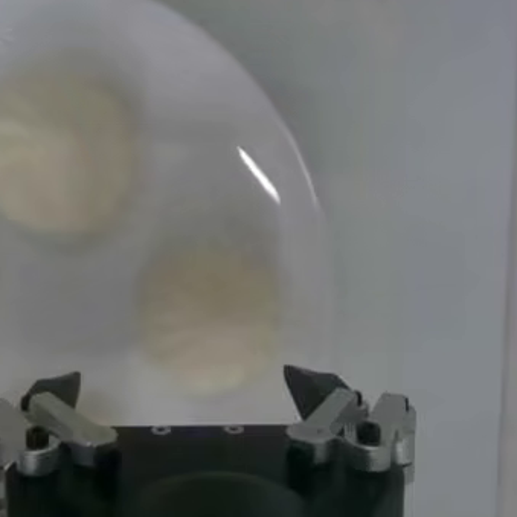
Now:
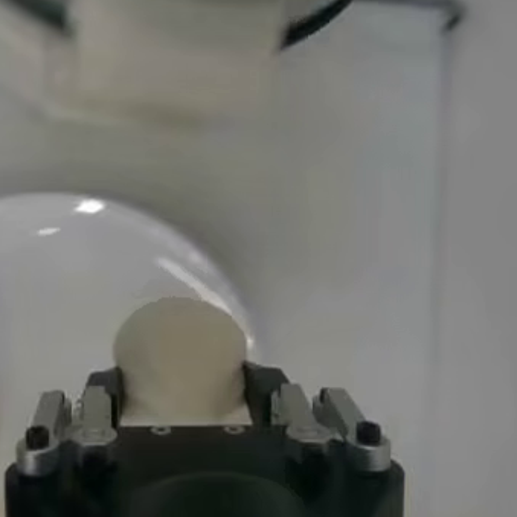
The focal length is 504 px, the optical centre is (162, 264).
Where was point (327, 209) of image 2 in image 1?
[375, 61]
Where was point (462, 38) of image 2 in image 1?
out of view
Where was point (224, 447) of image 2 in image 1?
on the gripper
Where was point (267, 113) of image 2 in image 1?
out of view
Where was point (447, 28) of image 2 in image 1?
out of view
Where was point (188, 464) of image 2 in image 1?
on the gripper
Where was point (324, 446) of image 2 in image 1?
on the gripper
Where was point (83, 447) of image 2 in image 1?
on the gripper
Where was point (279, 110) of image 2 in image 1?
out of view
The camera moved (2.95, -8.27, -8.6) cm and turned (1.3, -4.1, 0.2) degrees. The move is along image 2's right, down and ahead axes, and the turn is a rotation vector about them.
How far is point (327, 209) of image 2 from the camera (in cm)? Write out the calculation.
Match in image 1: (375, 61)
Lens distortion: small
With the camera's turn undone = (375, 61) rotated by (-1.3, 4.1, -0.2) degrees = (416, 67)
Disparity in y = 67 - 209 = -142 px
Pixels from centre = 67 - 264 = -197 px
Depth = (focal length * move down - pixels from centre * move ahead) / disparity = (504 * (-8.27) - (-197) * (-8.6)) / (-142) = (-4168.08 - 1694.2) / (-142) = -5862.28 / (-142) = 41.3 cm
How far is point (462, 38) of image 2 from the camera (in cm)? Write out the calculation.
Match in image 1: out of view, so can't triangulate
Estimated depth ~ 44.6 cm
